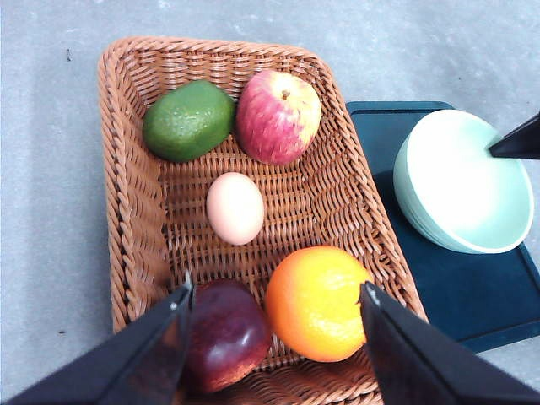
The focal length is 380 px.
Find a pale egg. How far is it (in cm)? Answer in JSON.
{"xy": [234, 208], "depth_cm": 28.2}
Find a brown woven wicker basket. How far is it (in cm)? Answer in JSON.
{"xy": [136, 212], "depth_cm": 25.6}
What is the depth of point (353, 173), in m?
0.317
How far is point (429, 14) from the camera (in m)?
0.570
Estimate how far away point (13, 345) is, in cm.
24.9
